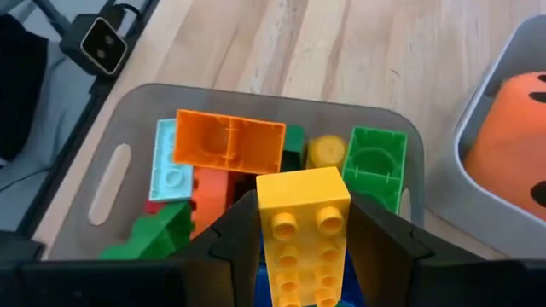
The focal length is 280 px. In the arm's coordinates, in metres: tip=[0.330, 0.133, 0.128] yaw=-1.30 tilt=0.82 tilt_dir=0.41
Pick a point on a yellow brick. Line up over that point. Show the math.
Yellow brick: pixel (303, 229)
Going straight down, the gripper lands at: (301, 202)
Offset right in the image: about 0.001 m
Offset up in the image: about -0.012 m
Image right, in the arm's axes = (cos(yaw), sin(yaw)) = (cos(-1.30), sin(-1.30)) = (0.267, -0.964)
Image up, in the arm's axes = (-sin(yaw), cos(yaw)) = (0.964, 0.267)
Move = offset right * image right + offset up * image up = 0.001 * (0.267, -0.964) + (-0.012) * (0.964, 0.267) = (-0.011, -0.004) m
Goal = tip + move = (0.330, 0.133) + (-0.011, -0.004) = (0.319, 0.129) m
Length of the move = sqrt((-0.011)^2 + (-0.004)^2) = 0.012 m
Lined up before the move (within 0.02 m)? 0.012 < 0.02, so yes
